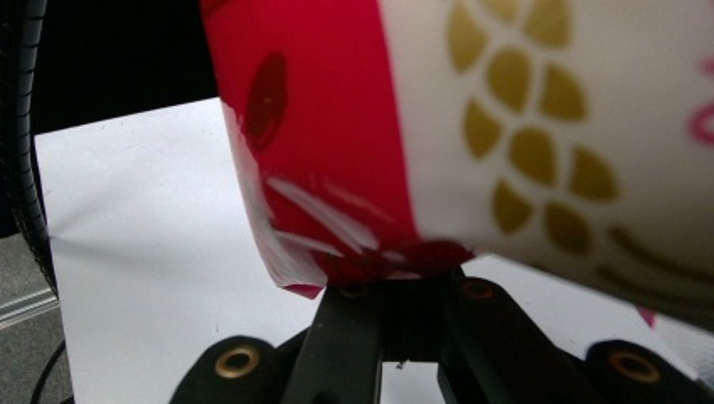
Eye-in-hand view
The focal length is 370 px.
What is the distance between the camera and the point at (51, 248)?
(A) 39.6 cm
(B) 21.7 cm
(B)
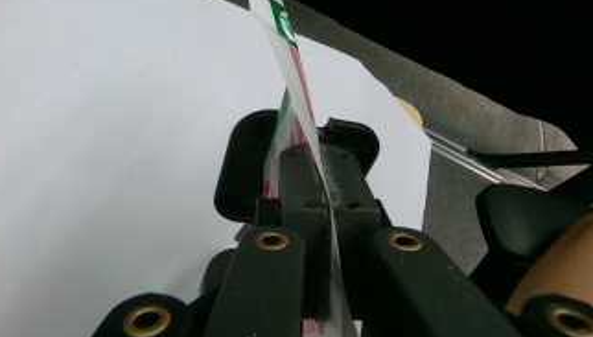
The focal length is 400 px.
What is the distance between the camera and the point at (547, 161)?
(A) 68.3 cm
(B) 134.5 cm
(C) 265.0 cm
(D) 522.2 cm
(B)
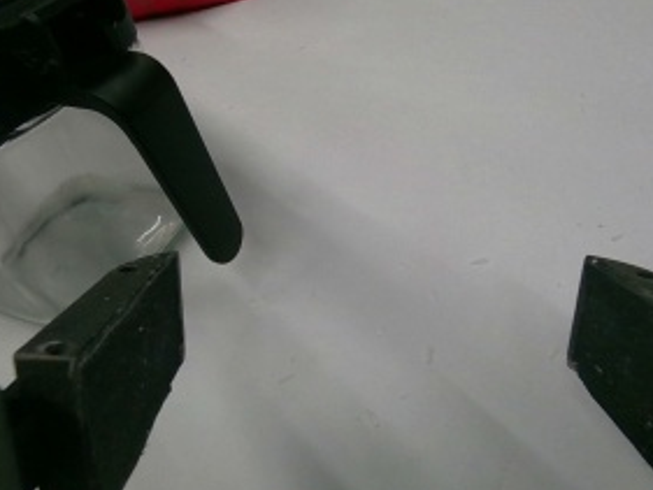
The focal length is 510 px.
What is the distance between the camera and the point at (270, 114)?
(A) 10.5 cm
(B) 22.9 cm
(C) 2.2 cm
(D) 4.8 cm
(B)
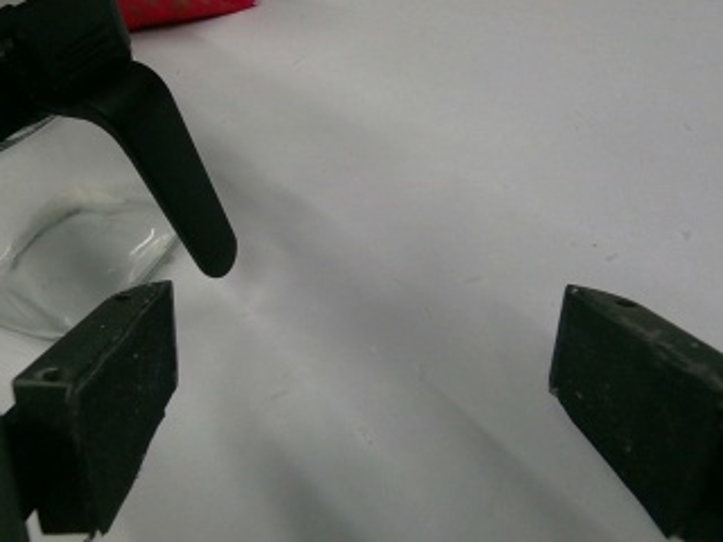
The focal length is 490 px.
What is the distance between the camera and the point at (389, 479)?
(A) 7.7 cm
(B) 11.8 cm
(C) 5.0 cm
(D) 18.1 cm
(B)
